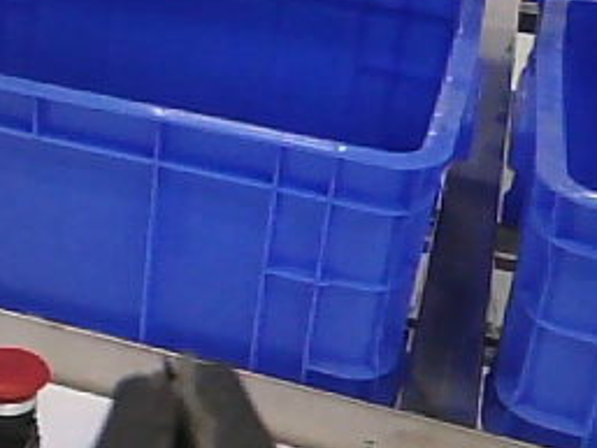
the spot at pixel column 36, row 277 vs the spot at pixel column 579, row 87 nearer	the spot at pixel column 36, row 277
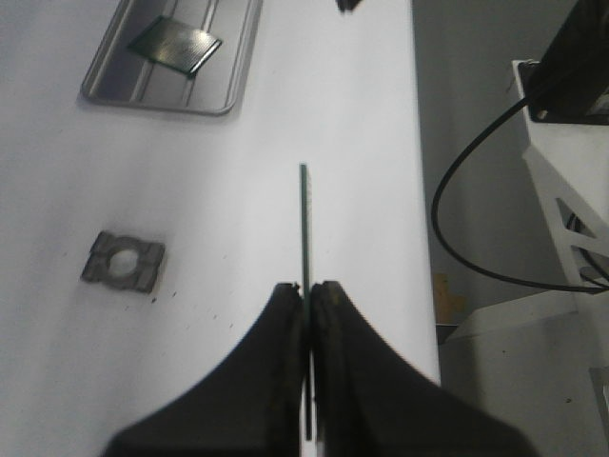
the spot at pixel column 481, row 205 vs the spot at pixel column 317, row 386 nearer	the spot at pixel column 317, row 386
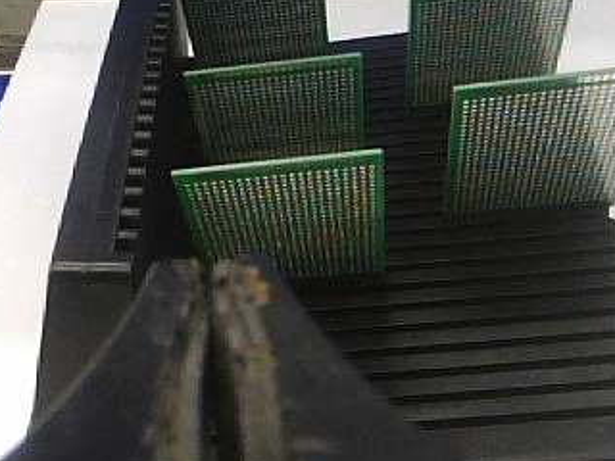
the spot at pixel column 193, row 314 vs the spot at pixel column 135, row 408 nearer	the spot at pixel column 135, row 408
